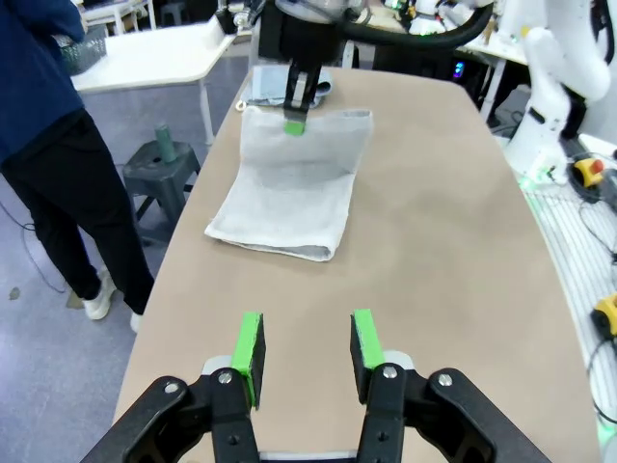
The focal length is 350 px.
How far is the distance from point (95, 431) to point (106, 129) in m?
2.156

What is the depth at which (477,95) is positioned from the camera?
2.480 meters

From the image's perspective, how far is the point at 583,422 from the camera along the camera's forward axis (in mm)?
303

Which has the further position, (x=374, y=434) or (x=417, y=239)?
(x=417, y=239)

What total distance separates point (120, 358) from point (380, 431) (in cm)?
143.5

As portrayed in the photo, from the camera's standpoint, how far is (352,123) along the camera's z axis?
471 mm

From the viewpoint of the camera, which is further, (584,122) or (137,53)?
(584,122)

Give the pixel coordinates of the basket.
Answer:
[85,43]

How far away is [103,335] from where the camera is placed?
1271 mm

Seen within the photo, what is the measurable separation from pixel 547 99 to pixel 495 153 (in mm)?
252

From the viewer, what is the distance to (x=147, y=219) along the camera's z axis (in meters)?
1.661

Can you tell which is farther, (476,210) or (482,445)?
(476,210)

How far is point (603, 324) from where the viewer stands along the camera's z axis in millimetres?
520

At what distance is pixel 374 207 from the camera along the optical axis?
1.754 ft

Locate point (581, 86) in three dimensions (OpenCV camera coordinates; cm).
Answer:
(62.6, -34.6, 56.4)

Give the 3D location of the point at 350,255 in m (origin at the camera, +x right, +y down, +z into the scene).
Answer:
(0.059, 0.023, 0.473)

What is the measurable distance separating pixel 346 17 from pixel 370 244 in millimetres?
302

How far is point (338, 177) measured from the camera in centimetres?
55.8
